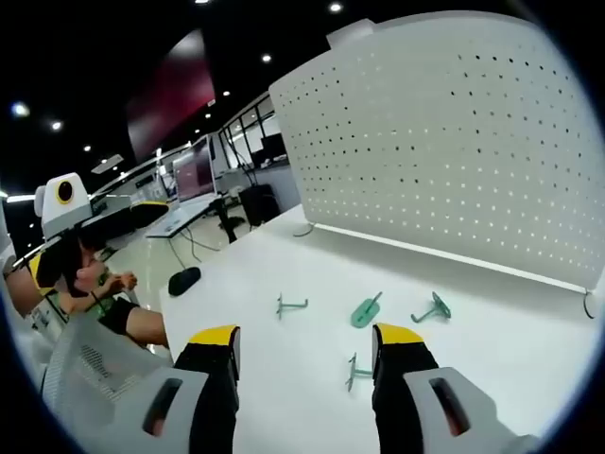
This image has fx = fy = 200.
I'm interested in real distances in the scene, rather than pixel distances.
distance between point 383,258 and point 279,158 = 2724 millimetres
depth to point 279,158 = 2749 millimetres
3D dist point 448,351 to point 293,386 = 175 millimetres
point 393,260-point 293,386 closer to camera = point 293,386
